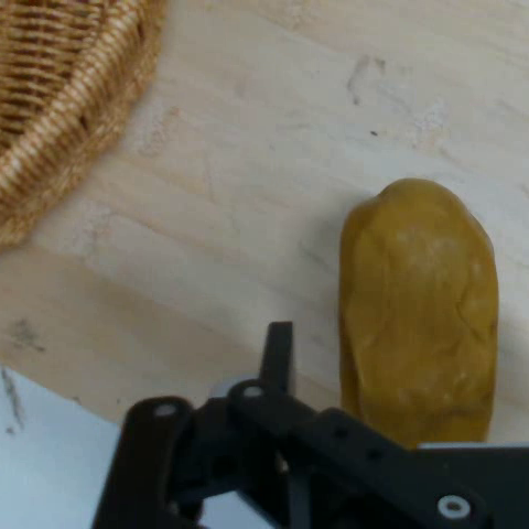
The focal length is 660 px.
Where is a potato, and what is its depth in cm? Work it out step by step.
Position in the image: (420, 308)
Edge pixels: (338, 313), (498, 313)
Apparent size = 498 - 338 = 160 px
True size ≈ 4.5 cm
Distance from the camera = focal length * true size / apparent size = 660 * 4.5 / 160 = 18.6 cm
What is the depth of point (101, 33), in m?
0.186
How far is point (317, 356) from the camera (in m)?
0.236
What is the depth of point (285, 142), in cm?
25.5
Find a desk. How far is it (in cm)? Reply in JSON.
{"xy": [30, 463], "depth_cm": 24.9}
